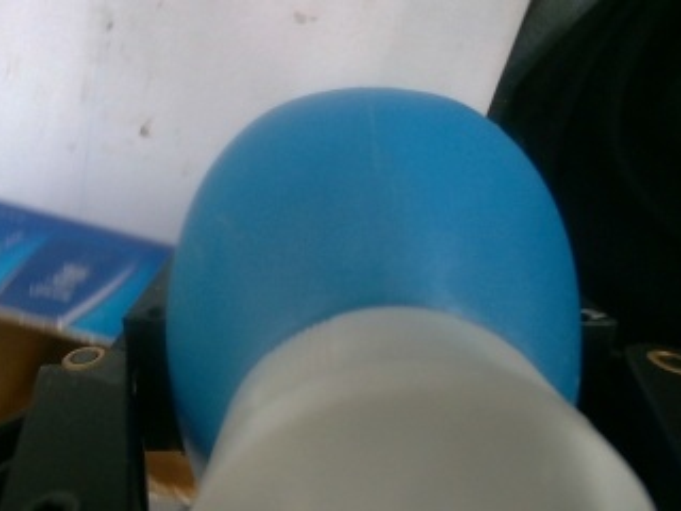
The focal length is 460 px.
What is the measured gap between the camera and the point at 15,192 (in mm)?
343

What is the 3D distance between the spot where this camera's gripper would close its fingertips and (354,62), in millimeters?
283

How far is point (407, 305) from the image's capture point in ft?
0.243

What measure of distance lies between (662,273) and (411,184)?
45.2cm

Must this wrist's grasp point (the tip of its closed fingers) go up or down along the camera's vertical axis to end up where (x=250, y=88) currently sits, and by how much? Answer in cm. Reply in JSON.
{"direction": "up", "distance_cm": 13.5}

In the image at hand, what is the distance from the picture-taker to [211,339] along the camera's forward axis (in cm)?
8.0

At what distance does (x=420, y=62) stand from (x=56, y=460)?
36.1cm

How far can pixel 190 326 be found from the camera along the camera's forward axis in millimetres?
83

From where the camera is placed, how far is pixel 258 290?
7.8cm

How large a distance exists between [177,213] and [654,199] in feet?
1.349

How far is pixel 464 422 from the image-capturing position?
0.176ft

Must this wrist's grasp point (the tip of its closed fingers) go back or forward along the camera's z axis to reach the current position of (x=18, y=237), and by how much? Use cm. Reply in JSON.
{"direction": "forward", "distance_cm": 18.2}

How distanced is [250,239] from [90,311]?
205mm

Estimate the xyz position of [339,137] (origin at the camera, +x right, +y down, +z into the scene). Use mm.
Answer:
(0, -22, 87)

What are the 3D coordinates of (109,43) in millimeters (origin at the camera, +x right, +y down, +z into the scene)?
(-168, -154, 320)

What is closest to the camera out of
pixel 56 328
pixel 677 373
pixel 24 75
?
pixel 677 373

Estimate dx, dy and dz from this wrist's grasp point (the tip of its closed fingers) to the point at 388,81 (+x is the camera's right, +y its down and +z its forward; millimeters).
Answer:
(36, -141, 247)

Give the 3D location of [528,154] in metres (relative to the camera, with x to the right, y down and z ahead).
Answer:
(0.185, -0.100, 0.474)

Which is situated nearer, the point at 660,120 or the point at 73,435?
the point at 73,435

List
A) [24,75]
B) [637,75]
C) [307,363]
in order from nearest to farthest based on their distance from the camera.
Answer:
[307,363] < [24,75] < [637,75]

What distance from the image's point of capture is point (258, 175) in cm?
8.6

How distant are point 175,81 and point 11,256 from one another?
16.8cm

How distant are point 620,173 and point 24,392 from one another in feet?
1.689

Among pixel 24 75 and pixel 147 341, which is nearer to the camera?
pixel 147 341

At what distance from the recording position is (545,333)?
83 millimetres

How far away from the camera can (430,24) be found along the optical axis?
351 mm

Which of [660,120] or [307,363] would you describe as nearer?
[307,363]
